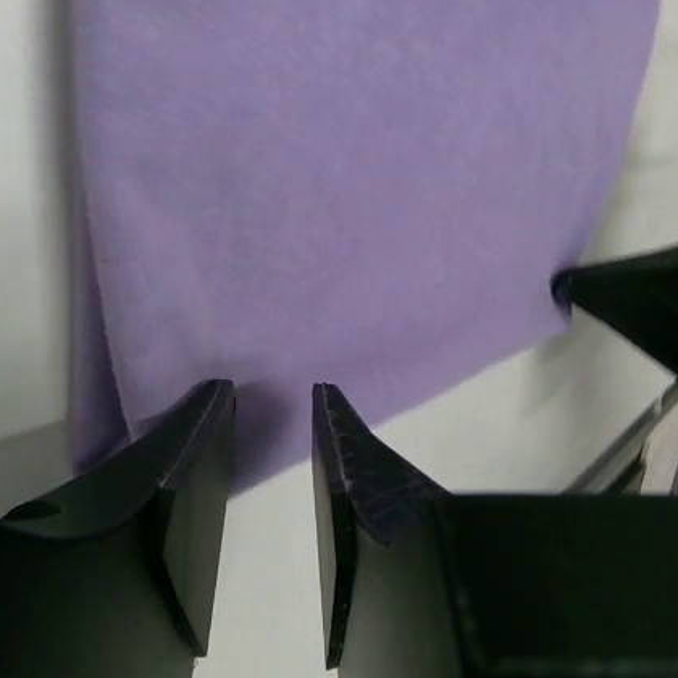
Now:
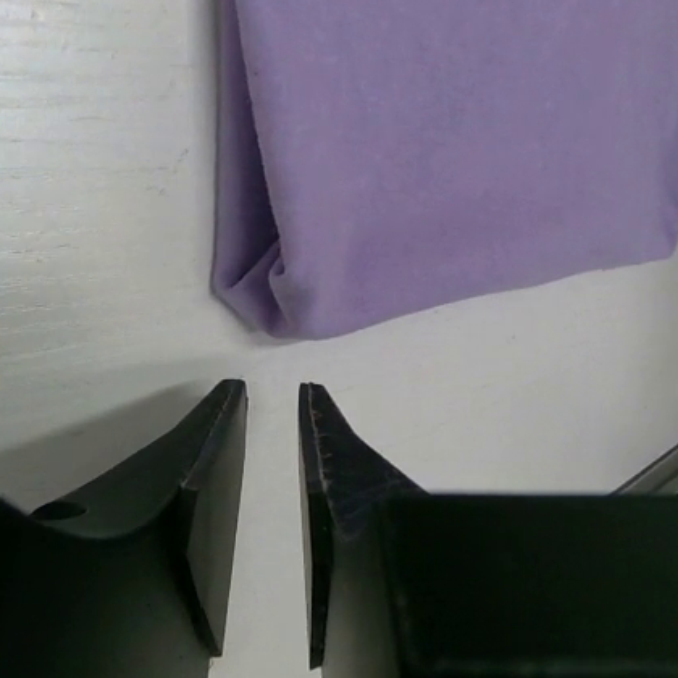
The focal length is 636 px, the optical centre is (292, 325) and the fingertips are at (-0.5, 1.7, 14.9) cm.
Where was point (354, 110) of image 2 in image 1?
[242, 264]
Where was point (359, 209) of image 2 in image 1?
[237, 361]
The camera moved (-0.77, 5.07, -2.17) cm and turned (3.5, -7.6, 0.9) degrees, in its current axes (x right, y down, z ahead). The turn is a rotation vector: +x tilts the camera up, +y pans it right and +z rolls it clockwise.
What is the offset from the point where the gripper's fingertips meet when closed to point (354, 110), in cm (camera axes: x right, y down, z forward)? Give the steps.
In image 1: (242, 264)
Lens distortion: small
Corrected for the turn = (242, 264) rotated by (-3.5, 7.6, -0.9) degrees = (326, 303)
Disparity in y = 303 - 110 = 193 px
Pixels from centre = 303 - 325 = -22 px
Depth = (focal length · move down - pixels from centre · move ahead) / disparity = (636 · 5.07 - (-22) · (-2.17)) / 193 = (3224.52 - 47.74) / 193 = 3176.78 / 193 = 16.5 cm
Right of the camera = (x - centre x) · depth / focal length = (354 - 292) · 16.5 / 636 = 1.6 cm
Down from the camera = (y - centre y) · depth / focal length = (110 - 325) · 16.5 / 636 = -5.6 cm
Offset = (right, down, depth) - fingertips = (1.6, -5.6, 16.5) - (-0.5, 1.7, 14.9) = (2.1, -7.3, 1.6) cm
If I closed now, would that point be between the fingertips? no
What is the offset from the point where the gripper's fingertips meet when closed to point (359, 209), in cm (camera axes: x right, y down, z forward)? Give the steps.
In image 1: (237, 361)
Lens distortion: small
Corrected for the turn = (237, 361) rotated by (-3.5, 7.6, -0.9) degrees = (322, 400)
Disparity in y = 400 - 209 = 191 px
Pixels from centre = 400 - 325 = 75 px
Depth = (focal length · move down - pixels from centre · move ahead) / disparity = (636 · 5.07 - 75 · (-2.17)) / 191 = (3224.52 - (-162.75)) / 191 = 3387.27 / 191 = 17.7 cm
Right of the camera = (x - centre x) · depth / focal length = (359 - 292) · 17.7 / 636 = 1.9 cm
Down from the camera = (y - centre y) · depth / focal length = (209 - 325) · 17.7 / 636 = -3.2 cm
Offset = (right, down, depth) - fingertips = (1.9, -3.2, 17.7) - (-0.5, 1.7, 14.9) = (2.4, -4.9, 2.8) cm
If I closed now, would that point be between the fingertips? no
